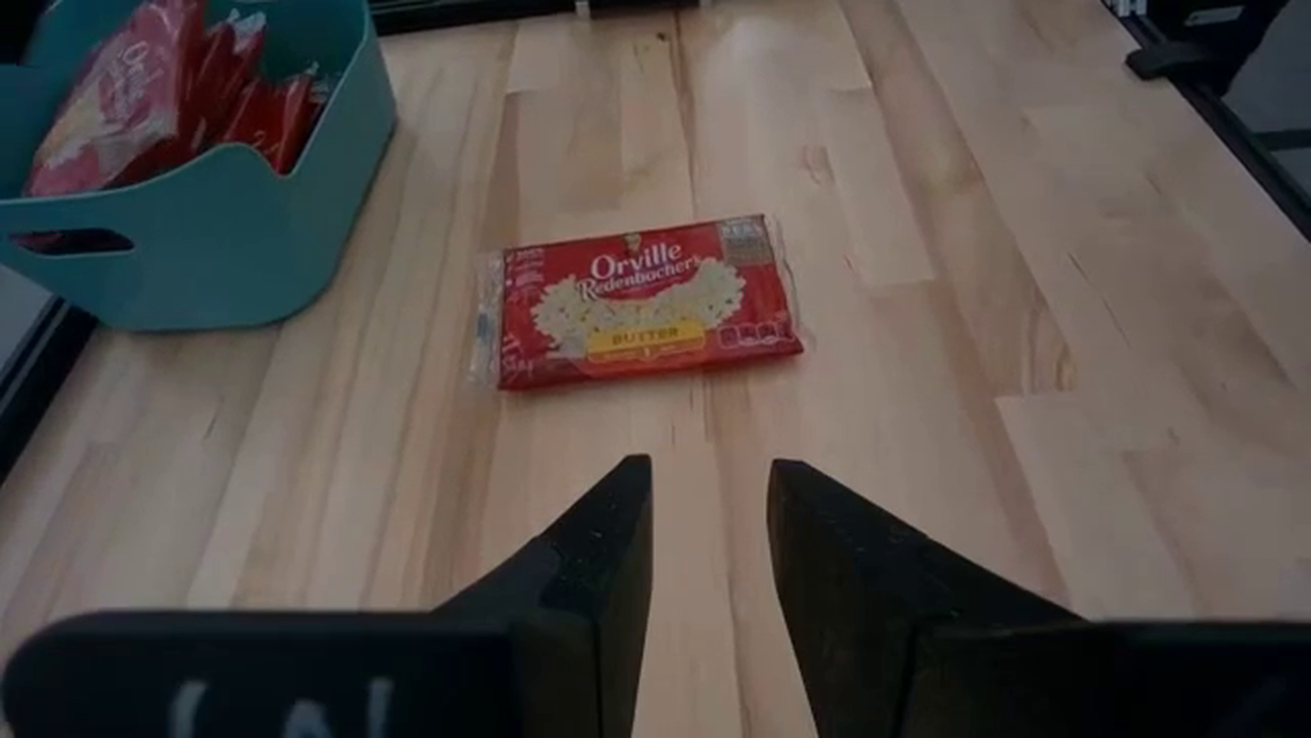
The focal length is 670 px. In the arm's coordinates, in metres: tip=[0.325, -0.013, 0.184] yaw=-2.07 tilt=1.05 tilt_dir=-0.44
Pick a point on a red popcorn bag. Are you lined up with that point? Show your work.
Red popcorn bag: pixel (652, 300)
Where the gripper would land if it went straight down: (741, 734)
Error right in the image ≈ -0.031 m
Error up in the image ≈ 0.210 m
Image right, in the arm's axes = (cos(yaw), sin(yaw)) = (cos(-2.07), sin(-2.07)) = (-0.479, -0.878)
Image up, in the arm's axes = (-sin(yaw), cos(yaw)) = (0.878, -0.479)
Move = error right · image right + error up · image up = -0.031 · (-0.479, -0.878) + 0.210 · (0.878, -0.479) = (0.199, -0.073) m
Goal = tip + move = (0.325, -0.013) + (0.199, -0.073) = (0.524, -0.086) m
Distance to move = √(0.199² + (-0.073)²) = 0.212 m
Lined up (within 0.02 m)? 0.212 ≥ 0.02, so no
